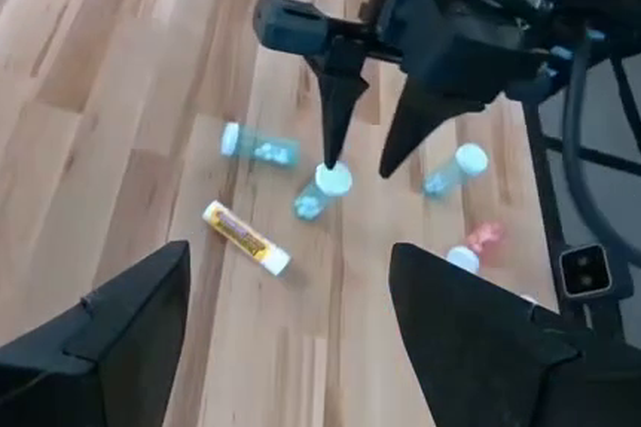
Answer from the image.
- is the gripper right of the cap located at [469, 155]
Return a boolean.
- false
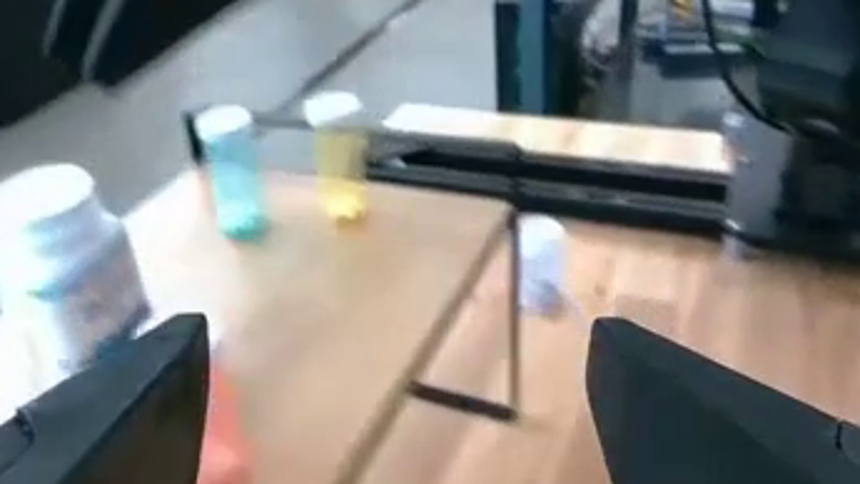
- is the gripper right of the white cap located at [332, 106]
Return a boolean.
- true
